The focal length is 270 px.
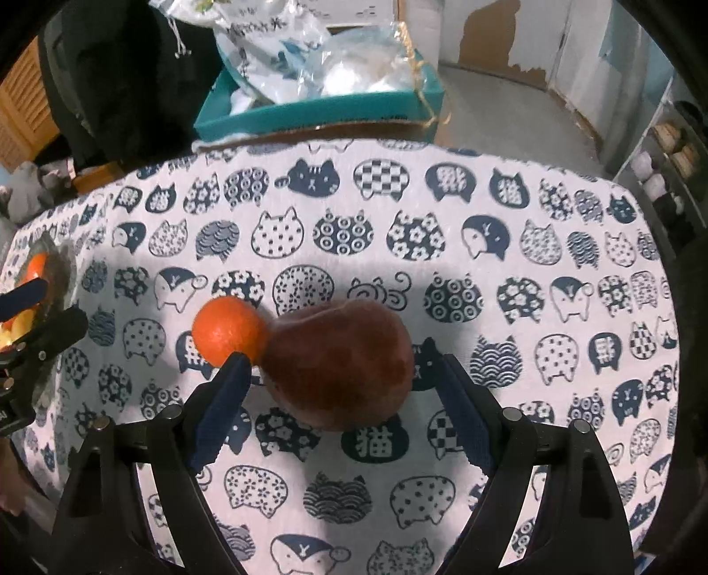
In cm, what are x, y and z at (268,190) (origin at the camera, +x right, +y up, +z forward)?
(-5.5, 7.1, 19.1)

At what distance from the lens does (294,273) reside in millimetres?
179

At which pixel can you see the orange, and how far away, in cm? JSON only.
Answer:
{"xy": [228, 332], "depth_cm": 13.2}

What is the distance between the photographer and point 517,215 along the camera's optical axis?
173 millimetres

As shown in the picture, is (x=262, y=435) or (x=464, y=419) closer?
(x=464, y=419)

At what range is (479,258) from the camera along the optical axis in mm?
173

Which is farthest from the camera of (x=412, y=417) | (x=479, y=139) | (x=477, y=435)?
(x=479, y=139)

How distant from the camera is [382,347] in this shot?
4.04 inches

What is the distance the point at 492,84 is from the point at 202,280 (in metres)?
1.496

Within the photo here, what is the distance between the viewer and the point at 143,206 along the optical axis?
0.206m

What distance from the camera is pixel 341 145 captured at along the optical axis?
0.642ft

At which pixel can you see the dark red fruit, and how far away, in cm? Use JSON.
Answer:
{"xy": [341, 367], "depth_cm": 9.9}

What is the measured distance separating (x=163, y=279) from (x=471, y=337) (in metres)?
0.226

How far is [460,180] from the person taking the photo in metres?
0.180

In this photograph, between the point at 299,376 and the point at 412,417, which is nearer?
the point at 299,376

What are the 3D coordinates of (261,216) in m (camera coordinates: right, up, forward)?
(-0.059, 0.052, 0.191)

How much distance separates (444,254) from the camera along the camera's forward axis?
17.6cm

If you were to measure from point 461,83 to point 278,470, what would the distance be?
1.436 m

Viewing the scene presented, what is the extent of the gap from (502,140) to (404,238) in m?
0.905
